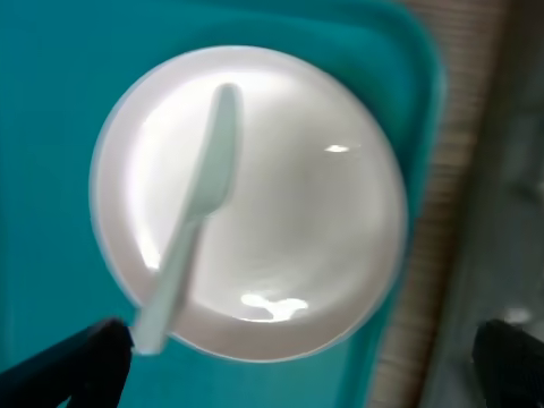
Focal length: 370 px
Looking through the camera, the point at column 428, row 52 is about 171 millimeters away.
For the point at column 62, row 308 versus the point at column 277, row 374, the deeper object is the point at column 62, row 308.
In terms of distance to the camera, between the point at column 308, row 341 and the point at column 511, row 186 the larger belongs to the point at column 308, row 341.
